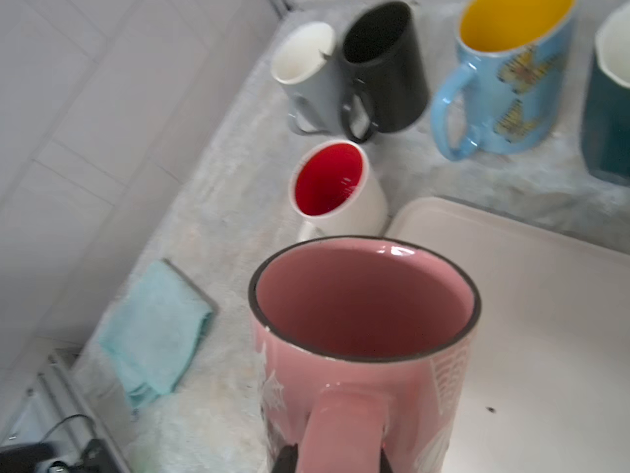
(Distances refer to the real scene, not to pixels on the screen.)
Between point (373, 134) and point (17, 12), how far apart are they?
1.527 feet

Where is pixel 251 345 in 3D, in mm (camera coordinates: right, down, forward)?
(-76, 125, 394)

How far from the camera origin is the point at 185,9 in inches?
23.82

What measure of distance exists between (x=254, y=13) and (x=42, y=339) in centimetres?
66.5

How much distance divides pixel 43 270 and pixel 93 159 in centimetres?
18.3

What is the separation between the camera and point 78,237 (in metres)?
0.57

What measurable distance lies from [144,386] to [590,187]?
547mm

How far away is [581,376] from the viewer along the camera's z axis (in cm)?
23.2

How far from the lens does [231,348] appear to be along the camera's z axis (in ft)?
1.33

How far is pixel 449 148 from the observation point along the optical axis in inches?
12.65

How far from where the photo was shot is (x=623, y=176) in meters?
0.26

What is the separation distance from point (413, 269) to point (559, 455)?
0.21 meters

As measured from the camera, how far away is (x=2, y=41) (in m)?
0.47

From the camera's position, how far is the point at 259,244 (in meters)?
0.46

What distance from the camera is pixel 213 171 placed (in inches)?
22.82

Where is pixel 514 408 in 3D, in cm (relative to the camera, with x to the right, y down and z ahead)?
(16.1, 12.9, 24.3)

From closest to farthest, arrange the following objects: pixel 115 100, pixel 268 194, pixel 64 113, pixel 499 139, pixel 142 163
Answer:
pixel 499 139 < pixel 268 194 < pixel 64 113 < pixel 115 100 < pixel 142 163

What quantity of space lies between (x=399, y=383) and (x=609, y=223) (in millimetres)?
298

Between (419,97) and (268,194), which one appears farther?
(268,194)

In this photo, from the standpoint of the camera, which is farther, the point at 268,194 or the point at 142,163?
the point at 142,163

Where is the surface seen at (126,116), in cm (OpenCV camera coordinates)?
(-30.2, -17.7, 58.0)

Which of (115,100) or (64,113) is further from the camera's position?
(115,100)

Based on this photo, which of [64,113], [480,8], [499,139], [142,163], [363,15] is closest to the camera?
[480,8]
